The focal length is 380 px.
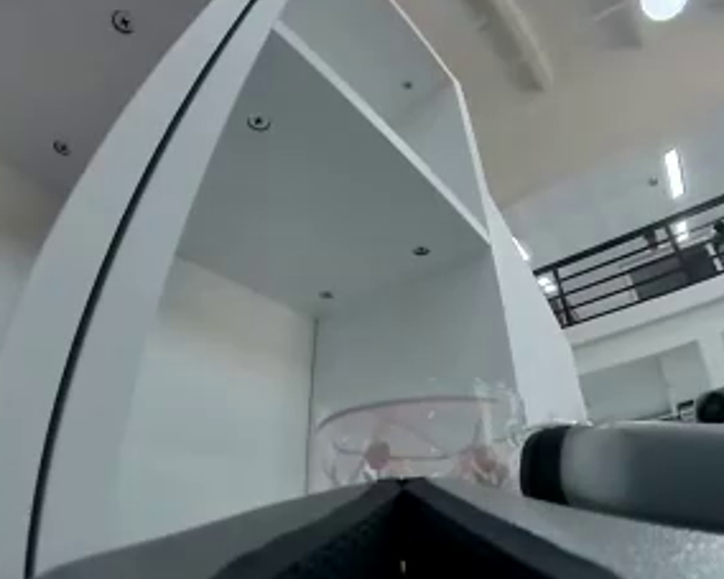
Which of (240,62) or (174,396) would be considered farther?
(174,396)

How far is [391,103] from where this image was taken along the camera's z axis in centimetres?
54.5

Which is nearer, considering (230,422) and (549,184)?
(230,422)

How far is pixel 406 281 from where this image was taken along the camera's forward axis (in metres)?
0.404

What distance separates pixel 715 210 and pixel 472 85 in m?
3.145

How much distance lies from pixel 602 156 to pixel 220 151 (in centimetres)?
583.0

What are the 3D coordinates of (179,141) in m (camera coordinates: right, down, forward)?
(-0.063, -0.050, 0.122)

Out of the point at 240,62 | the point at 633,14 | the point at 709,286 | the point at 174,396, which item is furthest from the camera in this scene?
the point at 633,14

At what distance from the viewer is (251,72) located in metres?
0.210

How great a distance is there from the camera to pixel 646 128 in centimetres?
413.0

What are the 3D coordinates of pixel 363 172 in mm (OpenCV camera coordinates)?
(0, -87, 280)

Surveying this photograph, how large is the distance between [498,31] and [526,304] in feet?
12.379

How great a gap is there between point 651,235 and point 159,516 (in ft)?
14.935

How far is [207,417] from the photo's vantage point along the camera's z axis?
1.121 ft

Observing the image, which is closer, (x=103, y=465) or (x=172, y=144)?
(x=103, y=465)

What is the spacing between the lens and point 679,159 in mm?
4304

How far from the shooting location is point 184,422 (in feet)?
1.064

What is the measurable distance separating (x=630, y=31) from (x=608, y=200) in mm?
2358

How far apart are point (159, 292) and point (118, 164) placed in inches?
1.61

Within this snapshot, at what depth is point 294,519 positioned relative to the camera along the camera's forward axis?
0.084 metres

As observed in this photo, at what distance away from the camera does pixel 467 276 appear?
354mm

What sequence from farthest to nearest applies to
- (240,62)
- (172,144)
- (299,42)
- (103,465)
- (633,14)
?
1. (633,14)
2. (299,42)
3. (240,62)
4. (172,144)
5. (103,465)

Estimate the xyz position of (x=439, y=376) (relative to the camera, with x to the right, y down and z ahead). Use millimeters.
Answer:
(68, 77, 332)
